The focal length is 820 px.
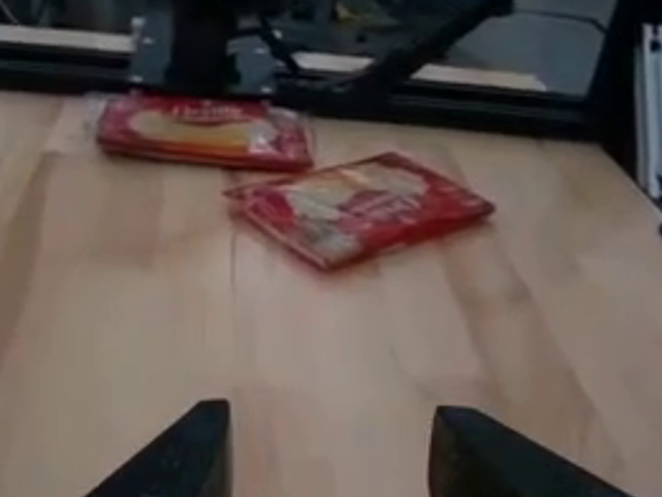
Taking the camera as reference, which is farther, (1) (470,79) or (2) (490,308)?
(1) (470,79)

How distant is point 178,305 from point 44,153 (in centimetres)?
22.7

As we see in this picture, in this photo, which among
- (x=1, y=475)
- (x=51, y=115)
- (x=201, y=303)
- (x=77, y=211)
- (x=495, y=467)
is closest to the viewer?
(x=495, y=467)

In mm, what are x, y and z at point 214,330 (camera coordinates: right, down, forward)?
(-66, 46, 454)

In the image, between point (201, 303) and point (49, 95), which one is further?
point (49, 95)

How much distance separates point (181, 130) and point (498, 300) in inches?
11.16

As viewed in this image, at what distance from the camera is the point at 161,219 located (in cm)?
55.4

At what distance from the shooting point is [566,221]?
65.1 centimetres

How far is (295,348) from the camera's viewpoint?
0.452 meters

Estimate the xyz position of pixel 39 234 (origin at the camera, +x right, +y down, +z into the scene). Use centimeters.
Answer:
(-18.7, -0.9, 51.4)

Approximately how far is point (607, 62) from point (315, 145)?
0.283 metres

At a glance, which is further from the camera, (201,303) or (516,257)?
(516,257)

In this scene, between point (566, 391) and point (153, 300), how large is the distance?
0.237 m

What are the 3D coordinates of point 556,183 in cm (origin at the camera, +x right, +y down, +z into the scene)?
(18.9, -5.3, 71.7)

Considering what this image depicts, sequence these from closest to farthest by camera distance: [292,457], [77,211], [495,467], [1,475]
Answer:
[495,467], [1,475], [292,457], [77,211]

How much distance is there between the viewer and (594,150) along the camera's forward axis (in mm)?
802

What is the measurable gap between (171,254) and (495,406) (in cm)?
22.0

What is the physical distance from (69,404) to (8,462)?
0.046m

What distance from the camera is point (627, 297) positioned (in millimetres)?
558

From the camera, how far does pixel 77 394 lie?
390mm

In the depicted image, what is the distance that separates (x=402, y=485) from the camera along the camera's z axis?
1.223ft

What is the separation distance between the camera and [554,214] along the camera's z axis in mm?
657

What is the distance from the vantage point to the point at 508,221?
635 mm
